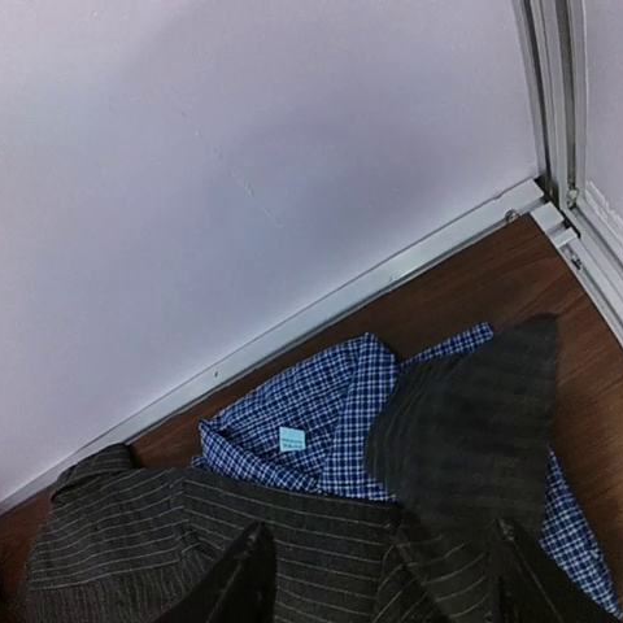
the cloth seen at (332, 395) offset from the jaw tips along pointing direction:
185 millimeters
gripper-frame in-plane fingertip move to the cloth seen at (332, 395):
left: 31 millimeters and down: 85 millimeters
